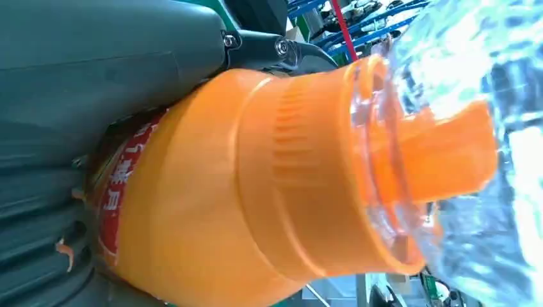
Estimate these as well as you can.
Operator: Pixel (243, 24) is how far from the camera?
Robot: 32.5 inches.
